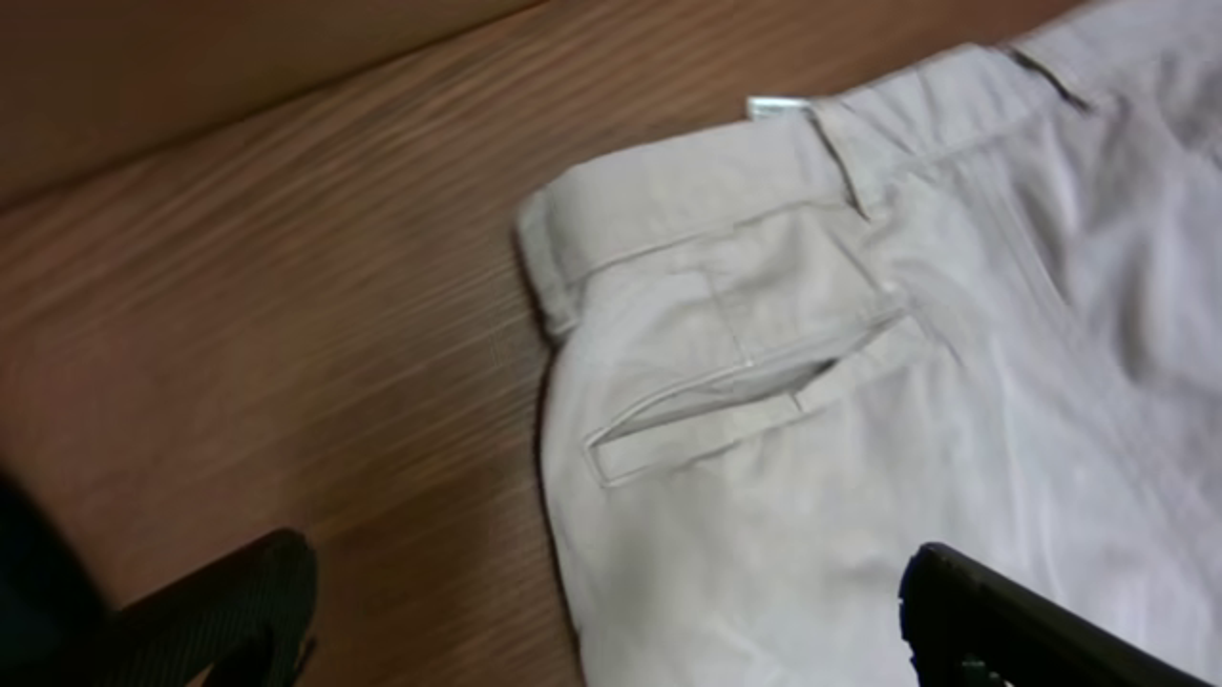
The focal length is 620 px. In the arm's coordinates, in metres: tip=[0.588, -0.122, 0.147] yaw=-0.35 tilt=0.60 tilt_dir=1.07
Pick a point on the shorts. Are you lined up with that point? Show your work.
Shorts: pixel (881, 292)
Where the gripper would land if it went straight down: (572, 484)
Offset right in the picture ≈ 0.130 m
Offset up in the picture ≈ 0.081 m
Picture right, in the arm's axes = (cos(yaw), sin(yaw)) = (cos(-0.35), sin(-0.35)) = (0.939, -0.343)
Picture up, in the arm's axes = (-sin(yaw), cos(yaw)) = (0.343, 0.939)
Move = offset right · picture right + offset up · picture up = 0.130 · (0.939, -0.343) + 0.081 · (0.343, 0.939) = (0.150, 0.031) m
Goal = tip + move = (0.588, -0.122) + (0.150, 0.031) = (0.738, -0.091) m
Distance to move = √(0.150² + 0.031²) = 0.153 m
Lined up (within 0.02 m)? 0.153 ≥ 0.02, so no
